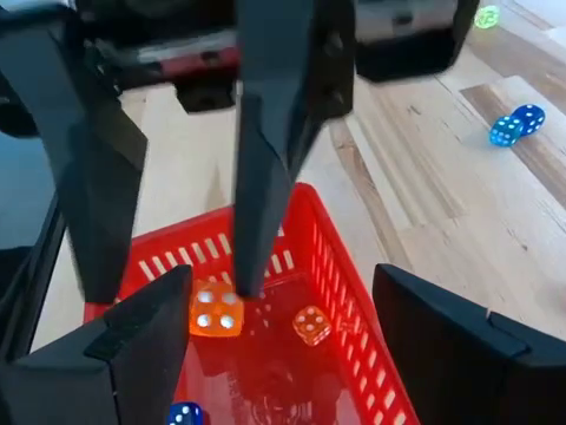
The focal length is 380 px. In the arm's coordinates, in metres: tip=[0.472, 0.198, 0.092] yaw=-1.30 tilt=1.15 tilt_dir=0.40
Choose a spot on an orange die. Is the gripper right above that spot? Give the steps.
Orange die: pixel (311, 325)
Where the gripper would land: (290, 277)
Gap right in the image ≈ -0.006 m (measured in the arm's xy plane; from this camera angle, the point appears right of the landing spot)
Gap up in the image ≈ 0.028 m (measured in the arm's xy plane; from this camera angle, the point appears below the landing spot)
Image right, in the arm's axes = (cos(yaw), sin(yaw)) = (cos(-1.30), sin(-1.30)) = (0.267, -0.964)
Image up, in the arm's axes = (-sin(yaw), cos(yaw)) = (0.964, 0.267)
Move = gap right * image right + gap up * image up = -0.006 * (0.267, -0.964) + 0.028 * (0.964, 0.267) = (0.025, 0.013) m
Goal = tip + move = (0.472, 0.198) + (0.025, 0.013) = (0.497, 0.211) m
Length of the move = sqrt(0.025^2 + 0.013^2) = 0.028 m
Lined up (within 0.02 m)? 0.028 >= 0.02, so no
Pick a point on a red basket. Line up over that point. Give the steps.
Red basket: pixel (257, 378)
Where the gripper would land: (290, 277)
Gap right in the image ≈ -0.036 m
Gap up in the image ≈ 0.008 m (measured in the arm's xy plane; from this camera angle, the point appears below the landing spot)
Image right, in the arm's axes = (cos(yaw), sin(yaw)) = (cos(-1.30), sin(-1.30)) = (0.267, -0.964)
Image up, in the arm's axes = (-sin(yaw), cos(yaw)) = (0.964, 0.267)
Move = gap right * image right + gap up * image up = -0.036 * (0.267, -0.964) + 0.008 * (0.964, 0.267) = (-0.002, 0.037) m
Goal = tip + move = (0.472, 0.198) + (-0.002, 0.037) = (0.470, 0.235) m
Length of the move = sqrt((-0.002)^2 + 0.037^2) = 0.037 m
Lined up before moving (within 0.02 m)? 0.037 >= 0.02, so no
